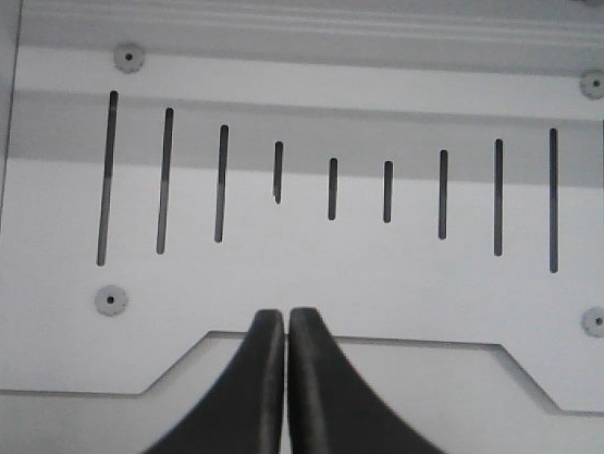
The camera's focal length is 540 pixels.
the surface at (x=196, y=328) range from camera - 90.8 cm
range the white slotted panel at pixel (x=385, y=268) to the surface at (x=580, y=290) - 34.3 cm
lens-to-white slotted panel at pixel (x=385, y=268) distance - 94.5 cm
camera-to-surface at (x=390, y=383) distance - 96.8 cm
